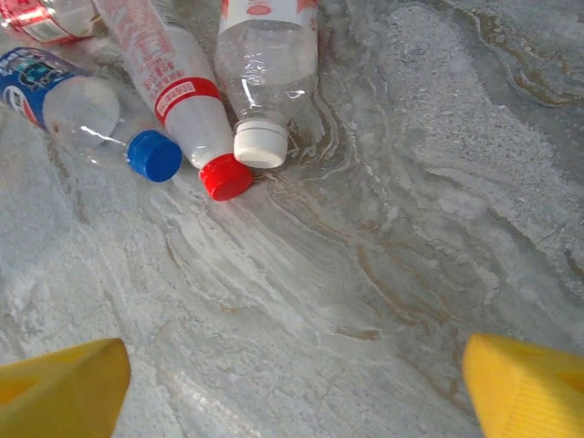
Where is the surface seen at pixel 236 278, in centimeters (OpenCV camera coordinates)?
(-3.6, 3.8, 22.7)

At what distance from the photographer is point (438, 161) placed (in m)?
0.210

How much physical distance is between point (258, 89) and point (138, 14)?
113mm

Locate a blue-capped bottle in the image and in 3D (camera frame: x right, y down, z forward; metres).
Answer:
(153, 156), at (-0.087, -0.039, 0.222)

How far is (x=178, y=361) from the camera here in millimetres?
223

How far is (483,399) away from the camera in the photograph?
8.5 centimetres

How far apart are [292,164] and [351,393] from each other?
14.2 centimetres

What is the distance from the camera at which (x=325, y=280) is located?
0.210 metres

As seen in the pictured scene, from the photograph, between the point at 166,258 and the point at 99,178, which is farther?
the point at 99,178

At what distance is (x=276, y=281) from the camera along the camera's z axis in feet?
0.717

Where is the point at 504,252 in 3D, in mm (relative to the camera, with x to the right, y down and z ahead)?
(111, 17, 186)

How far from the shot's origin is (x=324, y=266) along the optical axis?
0.212 metres

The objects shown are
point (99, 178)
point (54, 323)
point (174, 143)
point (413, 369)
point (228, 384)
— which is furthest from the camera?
point (99, 178)

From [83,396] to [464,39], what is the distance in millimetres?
266

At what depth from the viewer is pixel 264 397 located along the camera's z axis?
7.91 inches

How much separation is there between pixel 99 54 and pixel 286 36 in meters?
0.231

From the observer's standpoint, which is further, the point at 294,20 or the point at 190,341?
the point at 190,341

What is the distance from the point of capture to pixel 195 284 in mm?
234
